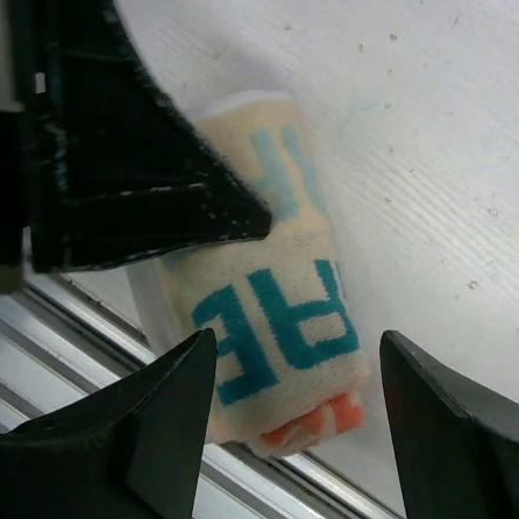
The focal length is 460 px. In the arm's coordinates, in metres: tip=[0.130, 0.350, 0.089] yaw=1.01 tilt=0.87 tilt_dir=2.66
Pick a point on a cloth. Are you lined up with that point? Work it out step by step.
Cloth: pixel (293, 365)
Going straight down, the gripper lands at: (304, 331)
Gap right in the picture: about -0.004 m
Gap up in the picture: about -0.013 m
Picture right, in the arm's axes = (cos(yaw), sin(yaw)) = (cos(1.01), sin(1.01)) = (0.532, 0.847)
Picture up, in the arm's axes = (-sin(yaw), cos(yaw)) = (-0.847, 0.532)
Move = gap right * picture right + gap up * picture up = -0.004 * (0.532, 0.847) + (-0.013) * (-0.847, 0.532) = (0.009, -0.010) m
Goal = tip + move = (0.130, 0.350) + (0.009, -0.010) = (0.139, 0.340) m
Distance to move = sqrt(0.009^2 + (-0.010)^2) = 0.013 m
Lined up (within 0.02 m)? 0.013 < 0.02, so yes
